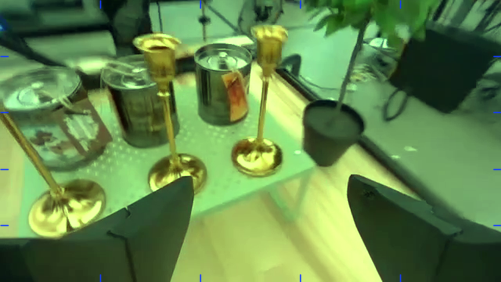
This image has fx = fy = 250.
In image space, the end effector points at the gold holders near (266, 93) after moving up.
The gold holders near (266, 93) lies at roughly 26.5 cm from the camera.
